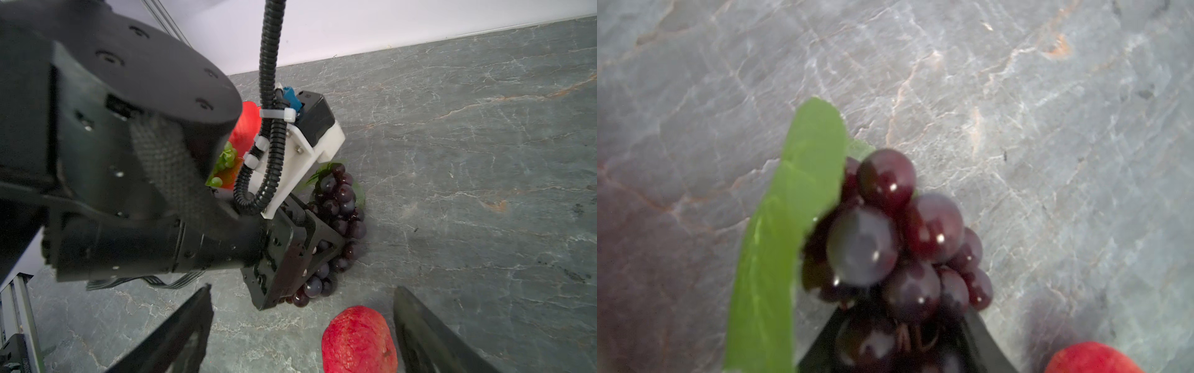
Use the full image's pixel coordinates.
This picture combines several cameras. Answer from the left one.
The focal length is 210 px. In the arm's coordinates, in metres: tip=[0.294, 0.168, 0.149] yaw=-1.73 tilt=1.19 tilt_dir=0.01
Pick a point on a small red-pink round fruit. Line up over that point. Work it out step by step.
Small red-pink round fruit: at (358, 339)
Going straight down, the gripper lands at: (344, 324)
Error right in the picture ≈ 0.009 m
Error up in the picture ≈ -0.010 m
Picture right, in the arm's axes = (cos(yaw), sin(yaw)) = (cos(-1.73), sin(-1.73)) = (-0.159, -0.987)
Picture up, in the arm's axes = (-sin(yaw), cos(yaw)) = (0.987, -0.159)
Move = error right × picture right + error up × picture up = 0.009 × (-0.159, -0.987) + (-0.010) × (0.987, -0.159) = (-0.011, -0.007) m
Goal = tip + move = (0.294, 0.168) + (-0.011, -0.007) = (0.283, 0.161) m
Length of the move = √((-0.011)² + (-0.007)²) = 0.013 m
Lined up already (within 0.02 m)? 0.013 < 0.02, so yes
